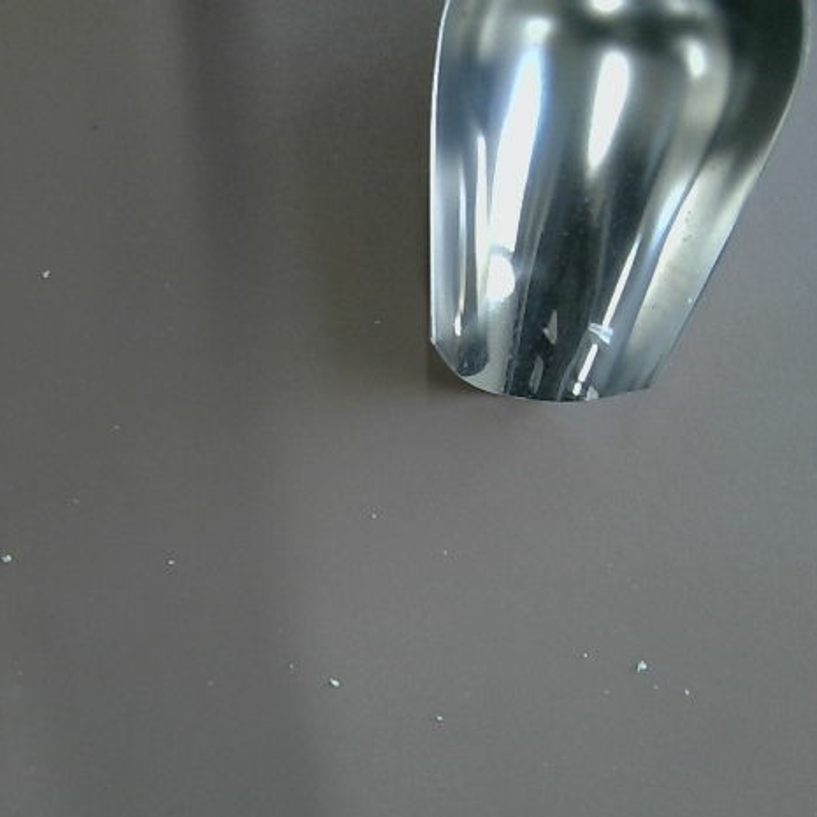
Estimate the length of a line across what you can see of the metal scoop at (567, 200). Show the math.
Actual size ~ 8.9 cm
Opposite edges: (433, 200), (744, 200)
Apparent size = 744 - 433 = 311 px
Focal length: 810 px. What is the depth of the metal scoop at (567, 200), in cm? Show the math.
Depth = focal length * actual size / apparent size = 810 * 8.9 / 311 = 23.2 cm
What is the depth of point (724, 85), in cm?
22.9
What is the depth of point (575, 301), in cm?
24.6
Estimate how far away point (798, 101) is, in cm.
25.6
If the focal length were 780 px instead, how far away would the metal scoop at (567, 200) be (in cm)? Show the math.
Depth = focal length * actual size / apparent size = 780 * 8.9 / 311 = 22.3 cm
